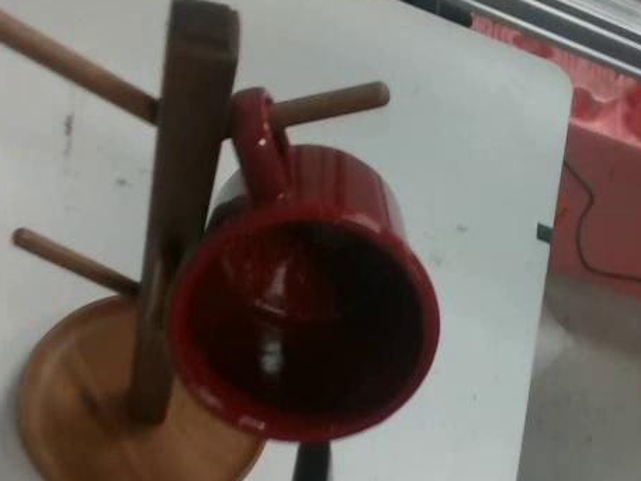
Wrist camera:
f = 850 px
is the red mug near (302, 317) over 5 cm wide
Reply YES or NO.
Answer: YES
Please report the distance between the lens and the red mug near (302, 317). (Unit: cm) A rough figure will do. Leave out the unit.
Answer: 40
